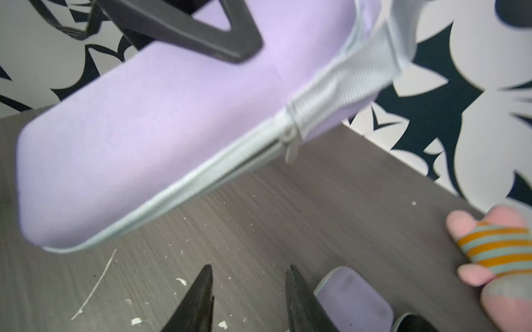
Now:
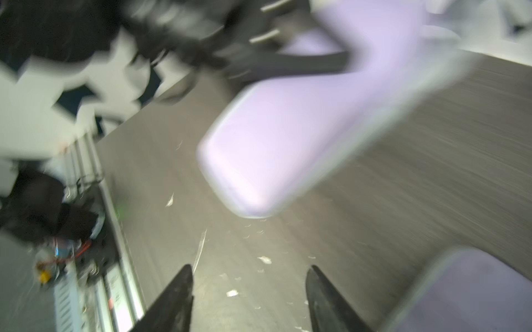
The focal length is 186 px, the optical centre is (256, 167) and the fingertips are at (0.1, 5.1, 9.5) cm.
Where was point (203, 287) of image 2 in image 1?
[97, 317]
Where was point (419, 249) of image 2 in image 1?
[314, 269]
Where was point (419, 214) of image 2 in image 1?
[317, 241]
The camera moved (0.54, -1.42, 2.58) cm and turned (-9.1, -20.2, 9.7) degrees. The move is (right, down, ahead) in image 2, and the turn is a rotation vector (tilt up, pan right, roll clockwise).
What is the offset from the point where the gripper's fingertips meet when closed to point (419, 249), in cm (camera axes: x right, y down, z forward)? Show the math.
In image 1: (314, 269)
Lens distortion: small, but non-square pixels can throw off triangulation
Estimated depth ≈ 22.3 cm
Right of the camera ≈ 19.6 cm
Down from the camera ≈ 9.2 cm
Offset = (right, down, depth) - fingertips = (19.6, 9.2, 22.3) - (0.1, 5.1, 9.5) = (19.5, 4.1, 12.8) cm
Between the fingers? no
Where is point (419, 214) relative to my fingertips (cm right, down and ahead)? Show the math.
In image 1: (317, 241)
Lens distortion: small, but non-square pixels can throw off triangulation
Estimated depth ≈ 23.9 cm
Right of the camera ≈ 21.0 cm
Down from the camera ≈ 5.6 cm
Offset = (right, down, depth) - fingertips = (21.0, 5.6, 23.9) - (0.1, 5.1, 9.5) = (20.9, 0.5, 14.4) cm
Between the fingers? no
